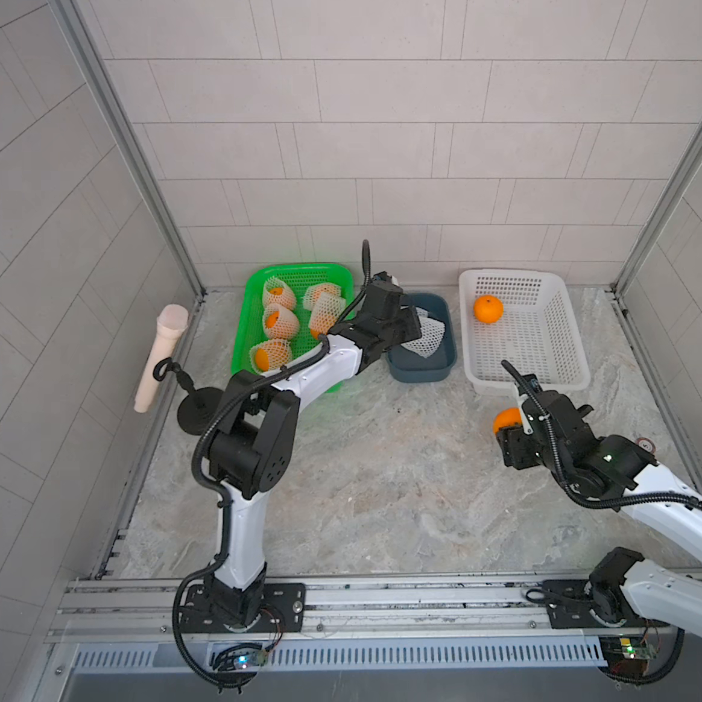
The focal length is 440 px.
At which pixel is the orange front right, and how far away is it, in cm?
(488, 309), 112.2 cm
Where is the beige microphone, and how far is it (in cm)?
(172, 319), 76.3 cm
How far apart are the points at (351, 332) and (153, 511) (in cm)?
52.9
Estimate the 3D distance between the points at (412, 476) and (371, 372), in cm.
26.6
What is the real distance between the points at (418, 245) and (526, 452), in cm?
62.7
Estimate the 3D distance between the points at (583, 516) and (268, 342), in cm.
73.7
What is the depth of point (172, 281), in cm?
115.3
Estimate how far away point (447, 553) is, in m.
0.802
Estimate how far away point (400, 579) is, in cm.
77.3
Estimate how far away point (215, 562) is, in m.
0.616
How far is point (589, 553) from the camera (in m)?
0.800
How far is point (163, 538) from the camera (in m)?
0.811
